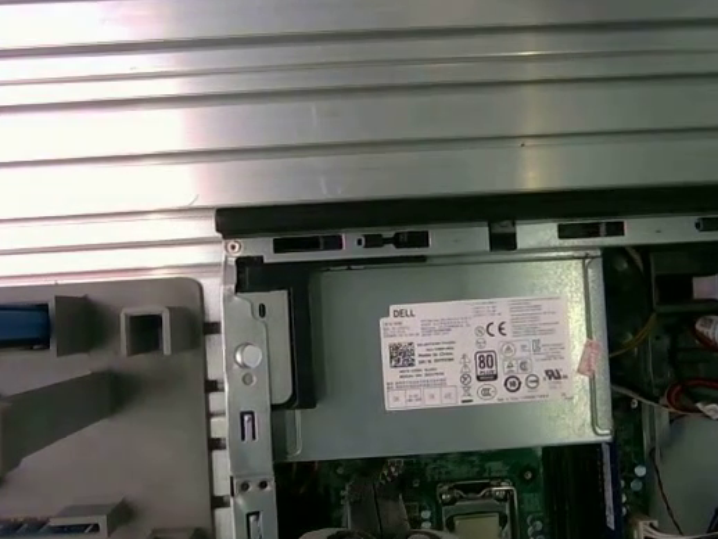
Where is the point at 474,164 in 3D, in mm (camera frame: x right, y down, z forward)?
(81, -74, 390)

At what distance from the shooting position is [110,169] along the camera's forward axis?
0.38 m

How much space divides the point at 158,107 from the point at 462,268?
264 mm

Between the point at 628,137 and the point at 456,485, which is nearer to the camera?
the point at 456,485

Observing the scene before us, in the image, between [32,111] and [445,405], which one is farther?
[32,111]

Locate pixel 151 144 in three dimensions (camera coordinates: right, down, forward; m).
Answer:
(-0.144, -0.086, 0.378)

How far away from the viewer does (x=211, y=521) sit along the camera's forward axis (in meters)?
0.36

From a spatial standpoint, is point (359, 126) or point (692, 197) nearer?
point (692, 197)

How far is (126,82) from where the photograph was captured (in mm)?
379

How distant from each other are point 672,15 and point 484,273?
311 mm

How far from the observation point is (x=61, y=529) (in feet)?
1.08

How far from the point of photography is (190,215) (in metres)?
0.38

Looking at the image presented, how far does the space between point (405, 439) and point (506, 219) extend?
0.315ft

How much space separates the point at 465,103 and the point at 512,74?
0.132ft

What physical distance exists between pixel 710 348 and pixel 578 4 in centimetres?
25.3

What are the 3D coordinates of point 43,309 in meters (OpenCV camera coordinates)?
(-0.190, 0.024, 0.322)

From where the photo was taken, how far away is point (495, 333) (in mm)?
223

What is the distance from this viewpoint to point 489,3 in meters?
0.40

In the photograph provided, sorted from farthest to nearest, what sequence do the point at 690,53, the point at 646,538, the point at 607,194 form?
the point at 690,53
the point at 646,538
the point at 607,194

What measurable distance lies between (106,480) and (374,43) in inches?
13.84

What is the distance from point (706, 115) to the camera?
0.40 m

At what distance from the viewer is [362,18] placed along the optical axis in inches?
15.40

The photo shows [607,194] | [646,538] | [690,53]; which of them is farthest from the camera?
[690,53]
